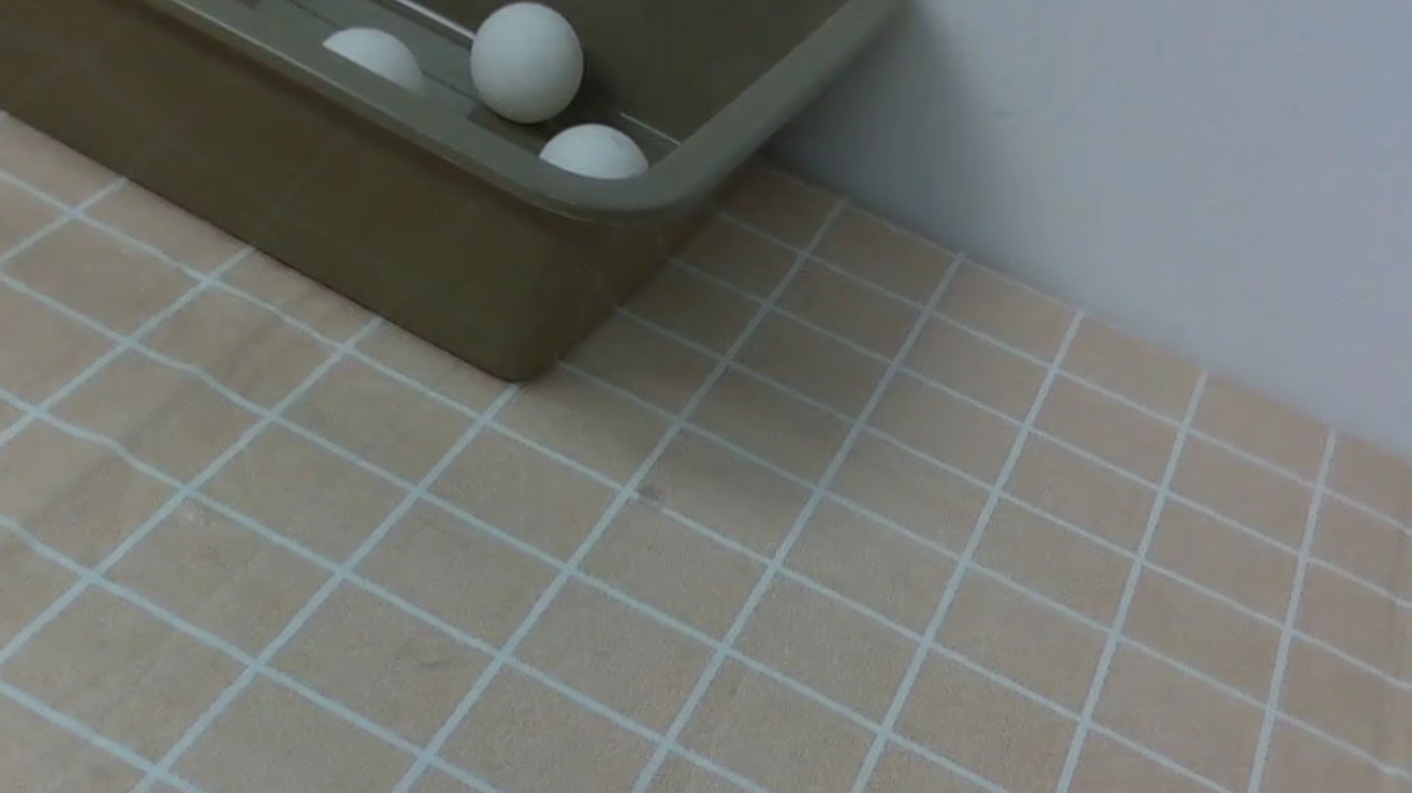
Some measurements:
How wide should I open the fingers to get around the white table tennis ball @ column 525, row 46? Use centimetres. 4.0 cm.
